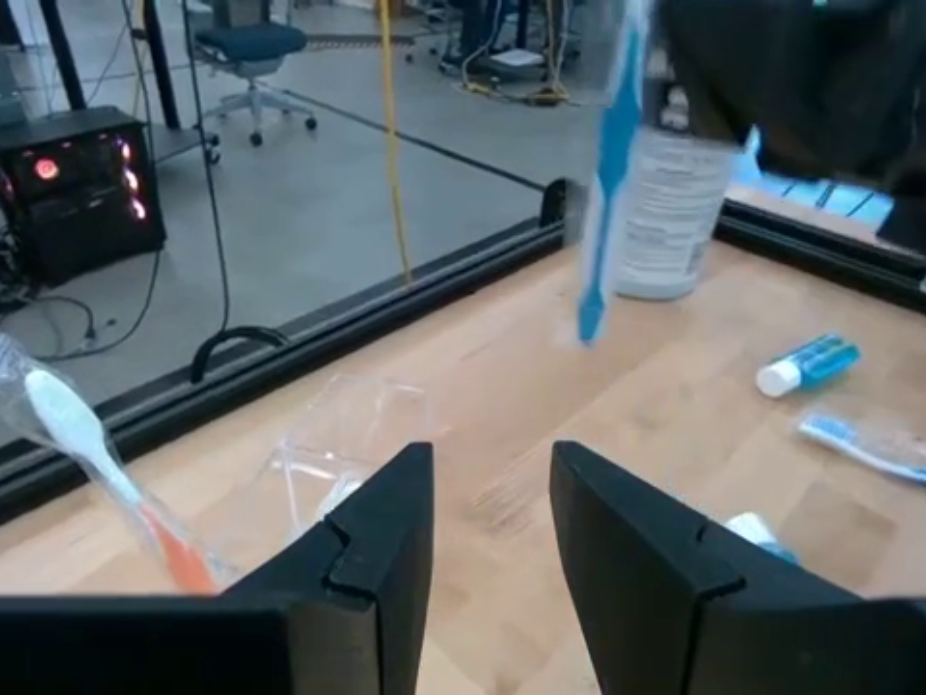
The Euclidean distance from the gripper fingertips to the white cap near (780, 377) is 0.41 meters.
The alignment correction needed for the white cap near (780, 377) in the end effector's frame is 0.24 meters to the right and 0.11 meters down.
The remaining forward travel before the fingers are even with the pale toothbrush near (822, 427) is 0.28 meters.
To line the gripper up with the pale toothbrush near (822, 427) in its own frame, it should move 0.26 meters to the right and 0.14 meters down.
